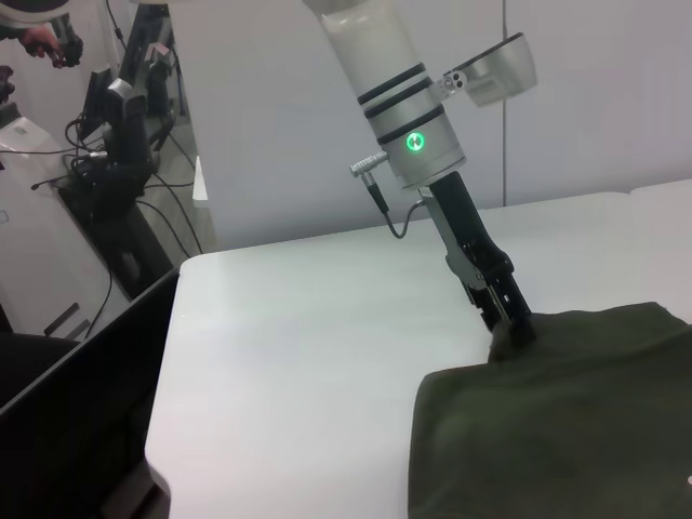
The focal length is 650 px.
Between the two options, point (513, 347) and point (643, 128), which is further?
point (643, 128)

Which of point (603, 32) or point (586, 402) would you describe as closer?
point (586, 402)

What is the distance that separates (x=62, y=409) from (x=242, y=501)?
29.0 centimetres

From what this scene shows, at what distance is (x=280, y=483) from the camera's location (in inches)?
18.02

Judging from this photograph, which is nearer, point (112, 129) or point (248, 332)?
point (248, 332)

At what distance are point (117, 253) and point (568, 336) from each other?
1.573 m

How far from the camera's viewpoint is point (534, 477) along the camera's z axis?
1.397ft

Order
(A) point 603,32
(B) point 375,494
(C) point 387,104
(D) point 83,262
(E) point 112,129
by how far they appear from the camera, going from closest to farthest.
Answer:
1. (B) point 375,494
2. (C) point 387,104
3. (A) point 603,32
4. (E) point 112,129
5. (D) point 83,262

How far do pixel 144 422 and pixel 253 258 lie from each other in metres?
0.233

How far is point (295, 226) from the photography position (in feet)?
2.932

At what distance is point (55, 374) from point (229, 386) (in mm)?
187

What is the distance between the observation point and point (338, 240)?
85.6 cm

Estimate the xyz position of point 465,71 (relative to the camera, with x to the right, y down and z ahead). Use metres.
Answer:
(0.090, -0.151, 0.522)

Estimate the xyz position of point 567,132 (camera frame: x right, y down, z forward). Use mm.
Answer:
(285, -171, 874)

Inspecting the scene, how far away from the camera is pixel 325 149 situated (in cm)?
85.0

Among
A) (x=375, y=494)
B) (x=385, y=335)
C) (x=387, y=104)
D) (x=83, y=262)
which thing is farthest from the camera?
(x=83, y=262)

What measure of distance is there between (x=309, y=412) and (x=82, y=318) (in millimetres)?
1568

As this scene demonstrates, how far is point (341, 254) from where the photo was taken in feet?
2.659

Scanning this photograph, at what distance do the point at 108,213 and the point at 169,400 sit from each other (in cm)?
138.6

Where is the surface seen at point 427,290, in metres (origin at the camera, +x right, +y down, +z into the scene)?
(0.081, 0.031, 0.698)

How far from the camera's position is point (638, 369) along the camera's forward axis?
514mm

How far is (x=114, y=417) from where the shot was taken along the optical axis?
0.724 m

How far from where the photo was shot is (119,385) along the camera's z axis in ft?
2.388
